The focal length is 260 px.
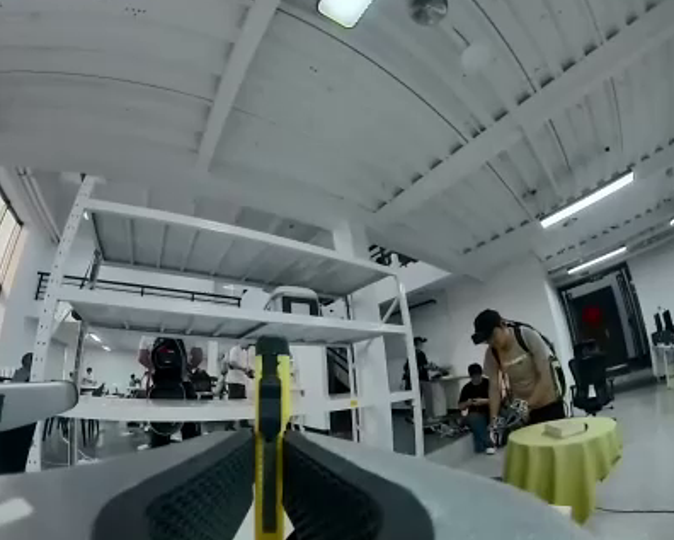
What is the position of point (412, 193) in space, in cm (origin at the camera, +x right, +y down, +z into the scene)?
(74.8, -74.6, 256.5)

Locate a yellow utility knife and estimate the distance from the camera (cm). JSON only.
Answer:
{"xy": [271, 452], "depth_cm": 8.9}

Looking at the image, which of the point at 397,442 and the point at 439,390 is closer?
the point at 397,442

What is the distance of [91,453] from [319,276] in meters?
3.203

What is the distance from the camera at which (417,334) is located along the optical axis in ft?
17.304

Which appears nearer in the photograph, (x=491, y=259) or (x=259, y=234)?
(x=259, y=234)

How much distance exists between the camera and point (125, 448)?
199.1cm

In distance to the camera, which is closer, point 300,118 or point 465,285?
point 300,118

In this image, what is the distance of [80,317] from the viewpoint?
879 mm

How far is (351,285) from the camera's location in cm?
201.8

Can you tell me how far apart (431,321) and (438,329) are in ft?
0.722

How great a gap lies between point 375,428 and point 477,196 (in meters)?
2.554

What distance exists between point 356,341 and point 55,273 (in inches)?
75.78

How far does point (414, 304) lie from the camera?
546.4cm

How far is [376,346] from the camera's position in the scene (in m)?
2.047

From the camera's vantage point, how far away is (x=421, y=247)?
3.394 metres

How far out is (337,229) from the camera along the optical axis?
256.3cm

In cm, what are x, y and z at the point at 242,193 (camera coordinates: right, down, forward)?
(-74.1, -64.4, 198.3)
